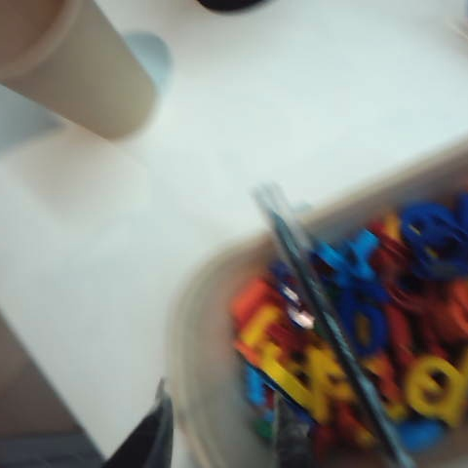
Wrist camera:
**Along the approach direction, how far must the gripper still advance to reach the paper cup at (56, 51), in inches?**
6.4in

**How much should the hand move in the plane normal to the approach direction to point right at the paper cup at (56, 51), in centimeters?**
left by 9.3cm and up by 4.4cm

